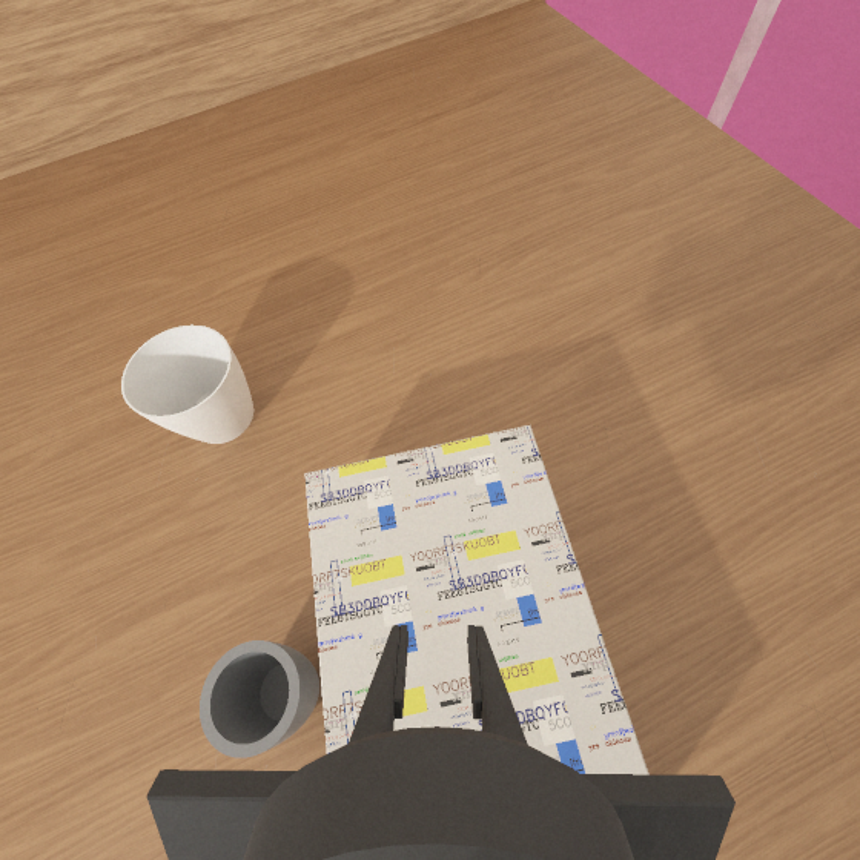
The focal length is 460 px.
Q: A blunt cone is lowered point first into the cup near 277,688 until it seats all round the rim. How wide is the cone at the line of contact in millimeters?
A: 36
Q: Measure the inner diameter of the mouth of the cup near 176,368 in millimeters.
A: 65
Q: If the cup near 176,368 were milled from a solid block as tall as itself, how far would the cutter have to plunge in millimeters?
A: 55
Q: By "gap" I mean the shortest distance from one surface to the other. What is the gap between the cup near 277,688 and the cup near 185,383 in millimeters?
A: 132
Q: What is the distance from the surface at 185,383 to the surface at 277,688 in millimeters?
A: 208
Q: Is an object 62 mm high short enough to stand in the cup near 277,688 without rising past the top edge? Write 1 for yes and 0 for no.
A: 0
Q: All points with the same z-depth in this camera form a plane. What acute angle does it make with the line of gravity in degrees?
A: 63
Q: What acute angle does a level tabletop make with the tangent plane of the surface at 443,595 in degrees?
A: 0
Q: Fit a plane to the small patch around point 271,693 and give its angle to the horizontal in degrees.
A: 0
